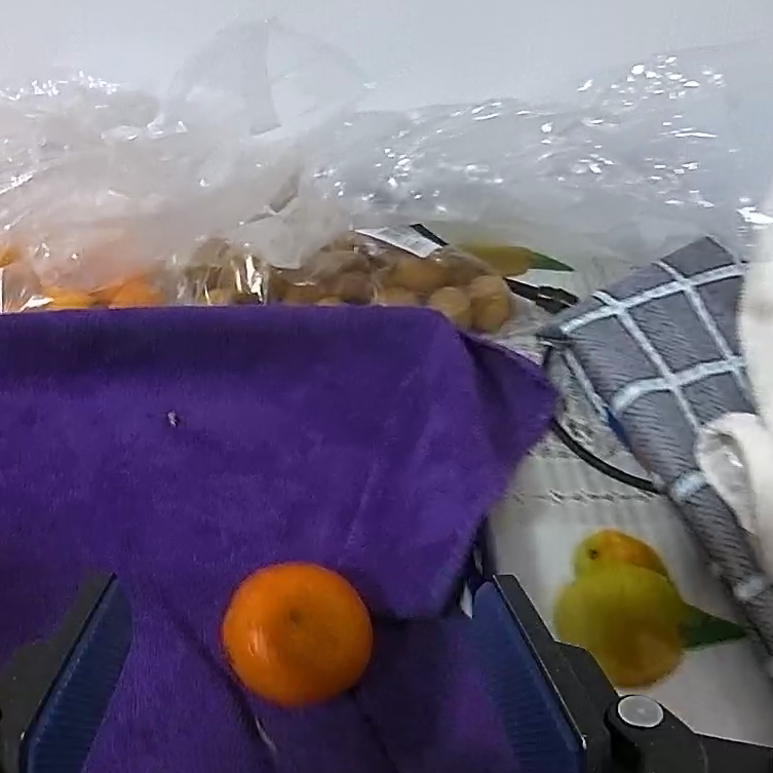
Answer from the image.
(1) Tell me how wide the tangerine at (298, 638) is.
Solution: 4.0 cm wide.
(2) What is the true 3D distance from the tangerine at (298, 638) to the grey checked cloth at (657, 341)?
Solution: Estimated: 18.5 cm.
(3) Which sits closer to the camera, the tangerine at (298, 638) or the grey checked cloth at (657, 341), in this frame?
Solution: The tangerine is closer.
